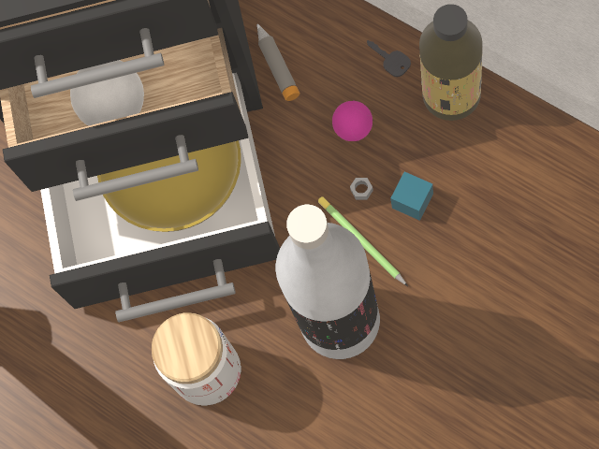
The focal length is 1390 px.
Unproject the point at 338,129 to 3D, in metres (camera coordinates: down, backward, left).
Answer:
(-0.092, -1.348, -0.038)

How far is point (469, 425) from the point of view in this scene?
127.6cm

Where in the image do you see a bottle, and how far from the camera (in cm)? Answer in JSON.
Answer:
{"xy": [451, 64], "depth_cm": 125.2}

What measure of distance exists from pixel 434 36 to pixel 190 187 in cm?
28.9

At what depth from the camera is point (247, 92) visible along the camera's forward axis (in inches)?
53.17

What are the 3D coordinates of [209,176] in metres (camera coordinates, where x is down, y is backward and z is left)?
(-0.047, -1.361, 0.089)

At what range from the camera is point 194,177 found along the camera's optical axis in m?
1.363

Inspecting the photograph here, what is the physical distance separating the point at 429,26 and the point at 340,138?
167 mm

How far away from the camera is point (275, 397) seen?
1.304 meters

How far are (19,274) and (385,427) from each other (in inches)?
15.43

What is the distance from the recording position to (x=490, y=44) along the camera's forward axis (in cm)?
207.6

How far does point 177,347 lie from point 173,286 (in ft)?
0.460

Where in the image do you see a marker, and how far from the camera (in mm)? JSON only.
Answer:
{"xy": [277, 65], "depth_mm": 1390}

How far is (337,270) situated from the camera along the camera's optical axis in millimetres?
1102

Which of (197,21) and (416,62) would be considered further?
(416,62)

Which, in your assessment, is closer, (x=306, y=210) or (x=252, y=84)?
(x=306, y=210)

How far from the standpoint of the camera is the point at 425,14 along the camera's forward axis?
6.901 feet

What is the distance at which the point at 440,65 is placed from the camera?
1256 millimetres

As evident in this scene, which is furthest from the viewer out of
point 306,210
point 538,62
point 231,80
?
point 538,62
